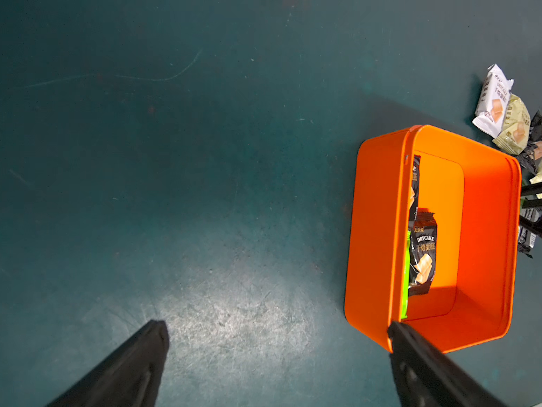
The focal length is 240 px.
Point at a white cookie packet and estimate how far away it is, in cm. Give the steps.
Position in the image: (495, 95)
Edges: (485, 132), (502, 71)
Apparent span = sqrt((502 - 485)^2 + (132 - 71)^2) = 63 px
Physical span: about 8.1 cm
Distance = focal length * physical span / apparent span = 240 * 8.1 / 63 = 30.9 cm
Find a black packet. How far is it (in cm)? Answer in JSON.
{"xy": [530, 158], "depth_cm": 36.4}
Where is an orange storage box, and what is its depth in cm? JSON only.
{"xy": [469, 176], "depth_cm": 29.4}
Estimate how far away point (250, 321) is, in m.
0.19
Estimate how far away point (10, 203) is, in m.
0.13
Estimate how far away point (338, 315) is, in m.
0.23
